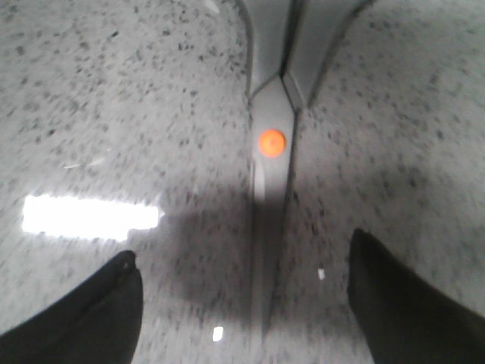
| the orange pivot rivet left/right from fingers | Right: 0.8 centimeters |
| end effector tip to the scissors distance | 8.5 centimeters |
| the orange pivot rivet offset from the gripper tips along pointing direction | 3.5 centimeters |
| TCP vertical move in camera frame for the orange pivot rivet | Up |
